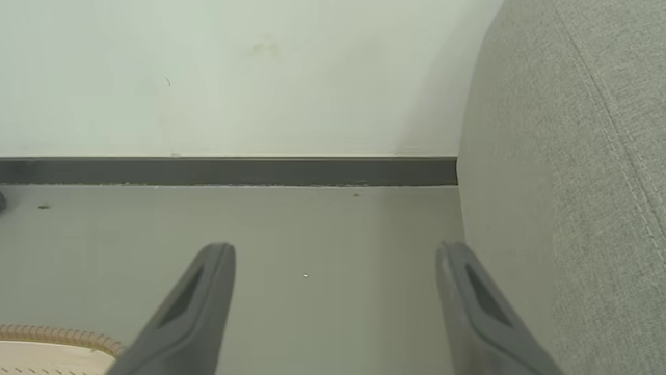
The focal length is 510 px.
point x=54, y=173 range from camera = 0.768 metres
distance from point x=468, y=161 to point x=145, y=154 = 0.459 metres
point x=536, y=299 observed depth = 0.262 metres
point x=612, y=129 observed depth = 0.249 metres
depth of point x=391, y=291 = 0.582 metres
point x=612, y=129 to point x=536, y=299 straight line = 0.095 metres
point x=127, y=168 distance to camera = 0.747 metres
